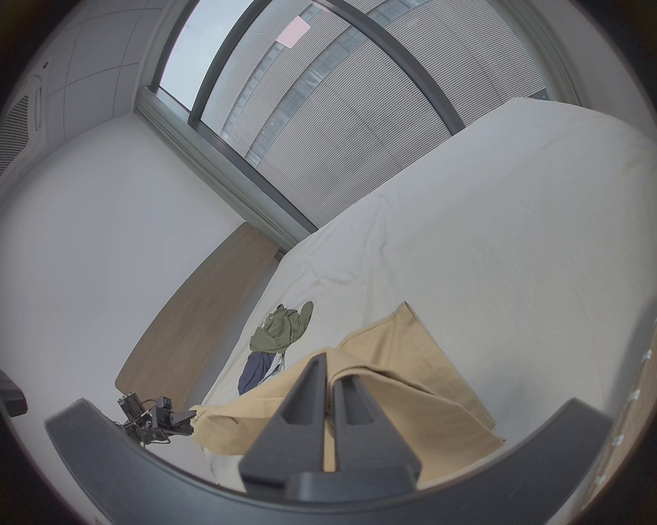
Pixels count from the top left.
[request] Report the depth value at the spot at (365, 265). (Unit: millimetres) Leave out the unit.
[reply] 514
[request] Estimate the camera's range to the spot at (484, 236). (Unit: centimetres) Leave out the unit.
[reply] 26.3
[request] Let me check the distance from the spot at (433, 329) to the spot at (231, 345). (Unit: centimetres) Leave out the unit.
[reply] 114.1
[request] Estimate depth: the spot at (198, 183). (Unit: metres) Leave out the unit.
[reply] 1.317
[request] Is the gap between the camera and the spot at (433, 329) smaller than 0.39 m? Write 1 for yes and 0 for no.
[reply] 1
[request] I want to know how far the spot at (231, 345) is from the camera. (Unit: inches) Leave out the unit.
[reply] 38.3
